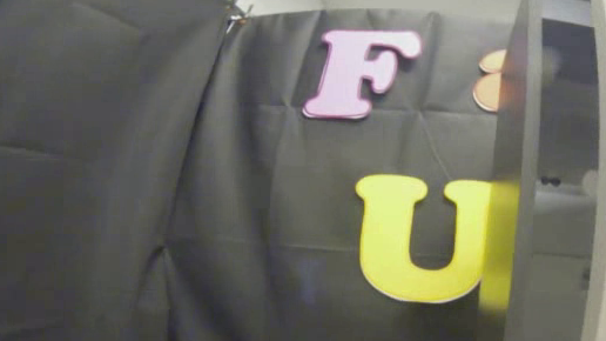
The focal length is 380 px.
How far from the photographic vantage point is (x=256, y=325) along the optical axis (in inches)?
32.93

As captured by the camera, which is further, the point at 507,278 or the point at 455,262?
the point at 455,262

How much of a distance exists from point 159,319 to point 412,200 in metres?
0.685

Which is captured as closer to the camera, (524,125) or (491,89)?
(524,125)

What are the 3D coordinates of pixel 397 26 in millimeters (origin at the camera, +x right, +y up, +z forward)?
(218, 459, 963)

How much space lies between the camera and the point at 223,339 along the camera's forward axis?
845 mm

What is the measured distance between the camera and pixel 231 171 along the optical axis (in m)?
0.955

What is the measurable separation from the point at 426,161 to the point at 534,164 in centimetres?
52.0

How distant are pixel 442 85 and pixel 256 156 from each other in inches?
19.61

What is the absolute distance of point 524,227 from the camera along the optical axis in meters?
0.290

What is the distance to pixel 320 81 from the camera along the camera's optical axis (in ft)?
3.210

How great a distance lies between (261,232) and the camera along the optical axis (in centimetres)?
90.9

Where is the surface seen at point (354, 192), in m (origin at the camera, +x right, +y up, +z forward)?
(0.116, -0.056, 0.848)

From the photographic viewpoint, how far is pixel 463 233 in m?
0.723

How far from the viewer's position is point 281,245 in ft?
2.882

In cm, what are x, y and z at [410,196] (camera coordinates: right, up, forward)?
(23.5, -6.5, 79.8)

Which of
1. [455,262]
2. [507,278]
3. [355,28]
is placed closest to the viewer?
[507,278]

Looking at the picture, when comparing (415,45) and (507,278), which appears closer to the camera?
(507,278)

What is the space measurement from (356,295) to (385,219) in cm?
20.2

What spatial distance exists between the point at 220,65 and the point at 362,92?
45.2cm

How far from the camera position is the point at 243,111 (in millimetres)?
1031

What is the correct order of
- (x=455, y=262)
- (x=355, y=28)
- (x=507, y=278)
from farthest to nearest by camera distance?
(x=355, y=28), (x=455, y=262), (x=507, y=278)

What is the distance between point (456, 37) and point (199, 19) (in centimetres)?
77.8
